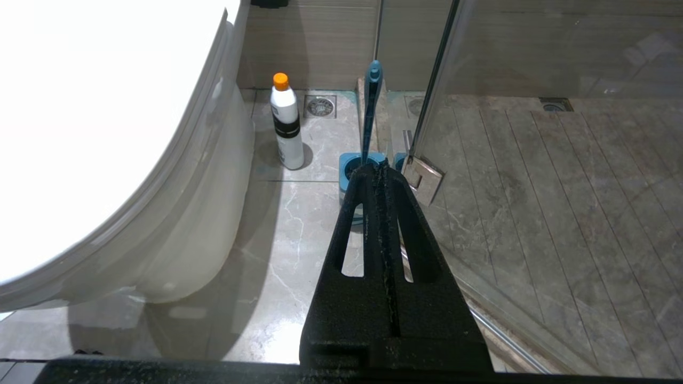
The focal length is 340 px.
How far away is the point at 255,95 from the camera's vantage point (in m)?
1.109

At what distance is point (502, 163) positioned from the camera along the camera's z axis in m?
0.445

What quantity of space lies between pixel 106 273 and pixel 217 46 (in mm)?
378

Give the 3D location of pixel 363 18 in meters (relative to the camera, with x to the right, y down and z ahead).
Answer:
(0.052, -0.471, 0.931)

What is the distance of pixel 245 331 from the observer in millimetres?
723

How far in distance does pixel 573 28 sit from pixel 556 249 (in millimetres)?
305

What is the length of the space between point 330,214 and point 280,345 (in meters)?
0.324

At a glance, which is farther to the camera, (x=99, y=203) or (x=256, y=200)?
(x=256, y=200)

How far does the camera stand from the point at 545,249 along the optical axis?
0.496 meters

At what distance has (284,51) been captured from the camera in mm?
1010

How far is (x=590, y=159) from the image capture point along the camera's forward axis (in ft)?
1.205

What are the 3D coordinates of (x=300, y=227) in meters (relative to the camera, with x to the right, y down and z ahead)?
(-0.110, 0.086, 0.859)

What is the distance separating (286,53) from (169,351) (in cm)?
82.1

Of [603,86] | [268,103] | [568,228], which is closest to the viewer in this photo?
[603,86]

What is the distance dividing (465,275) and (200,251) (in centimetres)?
54.9

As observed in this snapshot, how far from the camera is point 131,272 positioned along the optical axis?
476mm

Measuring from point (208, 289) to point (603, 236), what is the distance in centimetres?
73.2

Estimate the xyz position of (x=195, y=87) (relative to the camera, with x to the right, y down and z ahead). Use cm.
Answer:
(-21.4, -15.2, 49.4)

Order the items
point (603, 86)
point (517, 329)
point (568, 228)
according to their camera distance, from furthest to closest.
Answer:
1. point (517, 329)
2. point (568, 228)
3. point (603, 86)

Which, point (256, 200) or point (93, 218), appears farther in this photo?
point (256, 200)

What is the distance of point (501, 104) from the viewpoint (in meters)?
0.392

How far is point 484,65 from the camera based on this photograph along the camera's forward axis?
374 millimetres

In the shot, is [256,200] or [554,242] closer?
[554,242]
